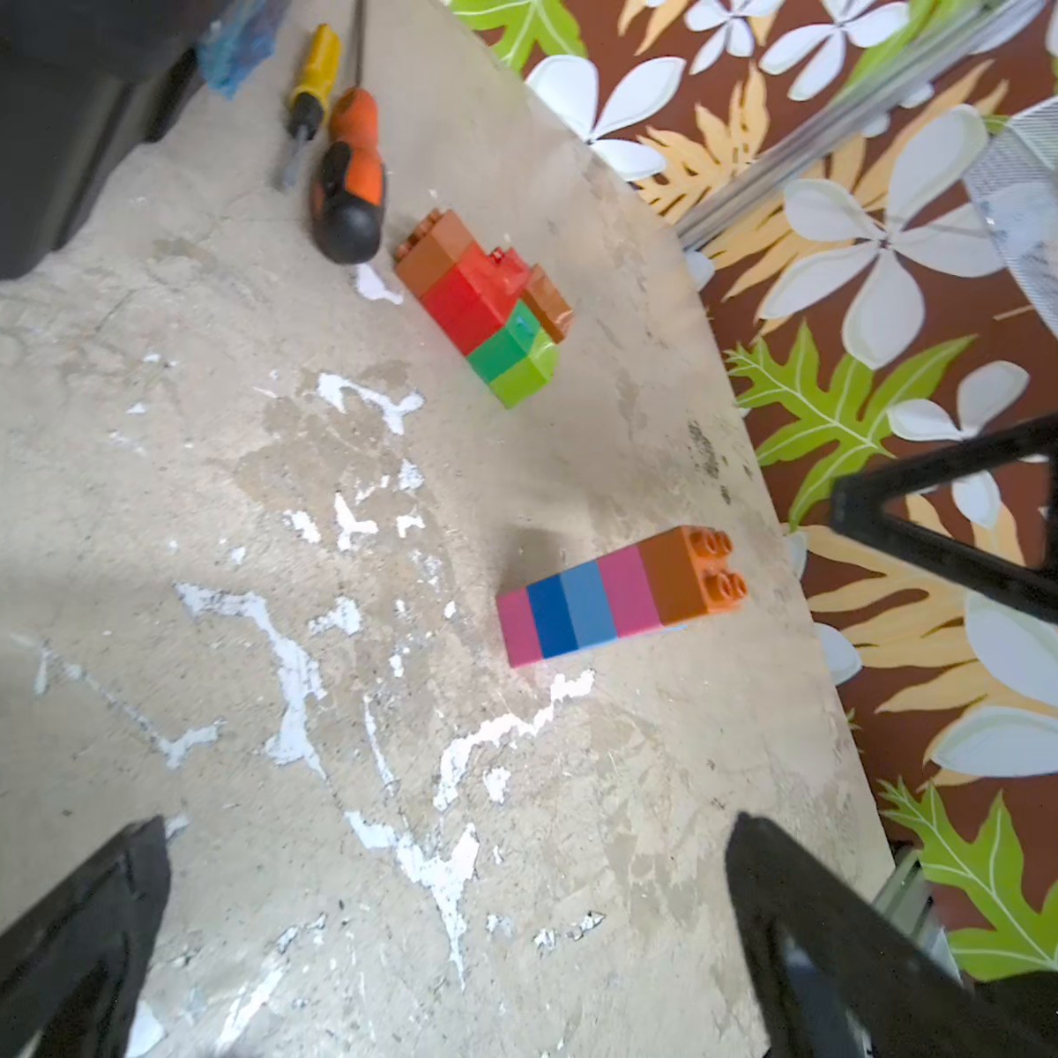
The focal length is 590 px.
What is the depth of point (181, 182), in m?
0.233
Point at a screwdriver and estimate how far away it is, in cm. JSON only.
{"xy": [312, 93], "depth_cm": 28.6}
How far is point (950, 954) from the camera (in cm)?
56.6
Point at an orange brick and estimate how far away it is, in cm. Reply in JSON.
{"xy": [694, 585], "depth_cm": 21.4}
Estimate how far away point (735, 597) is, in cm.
22.1
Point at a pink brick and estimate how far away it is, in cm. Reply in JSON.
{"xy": [623, 567], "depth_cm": 23.5}
